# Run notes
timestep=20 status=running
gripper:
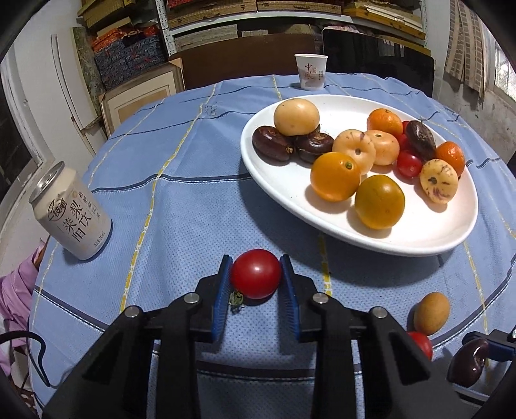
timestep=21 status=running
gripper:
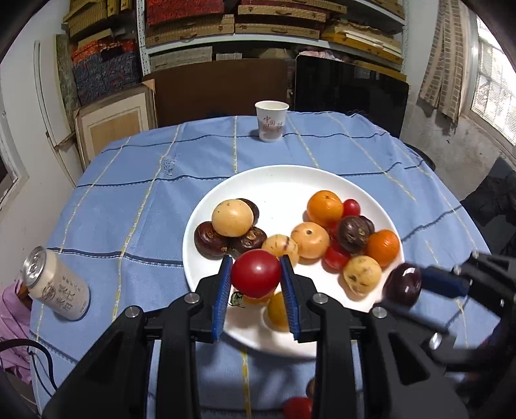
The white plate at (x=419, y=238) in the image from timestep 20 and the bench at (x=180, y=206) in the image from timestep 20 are 8 inches apart.
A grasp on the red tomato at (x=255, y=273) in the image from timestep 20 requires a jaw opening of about 1 inch.
